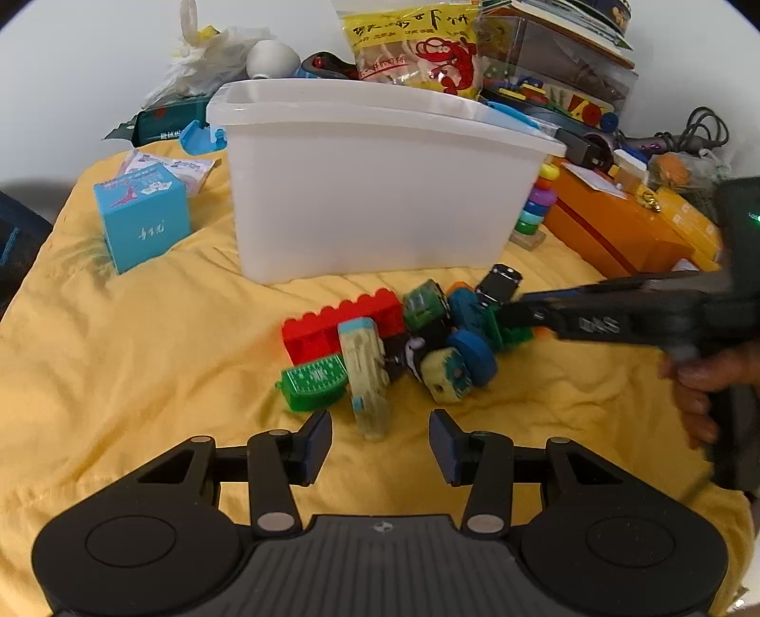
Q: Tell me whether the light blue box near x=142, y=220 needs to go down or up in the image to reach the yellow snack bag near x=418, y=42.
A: up
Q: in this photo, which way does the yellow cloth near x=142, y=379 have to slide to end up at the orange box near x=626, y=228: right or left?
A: right
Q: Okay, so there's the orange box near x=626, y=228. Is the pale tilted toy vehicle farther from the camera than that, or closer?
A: closer
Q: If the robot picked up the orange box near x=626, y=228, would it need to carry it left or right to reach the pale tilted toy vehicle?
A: left
